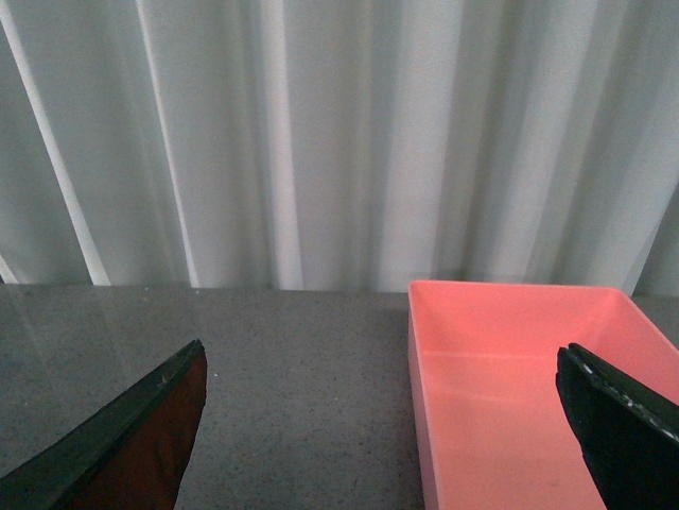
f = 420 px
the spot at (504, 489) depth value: 38.4 centimetres
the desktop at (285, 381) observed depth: 50.4 centimetres
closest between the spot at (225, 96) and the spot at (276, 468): The spot at (276, 468)
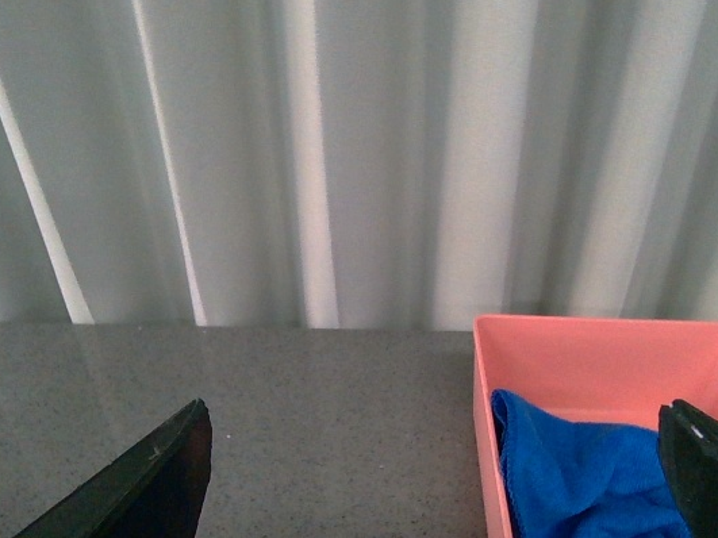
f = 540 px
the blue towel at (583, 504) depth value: 33.9 centimetres
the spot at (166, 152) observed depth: 56.9 centimetres
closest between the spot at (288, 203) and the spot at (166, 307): The spot at (288, 203)
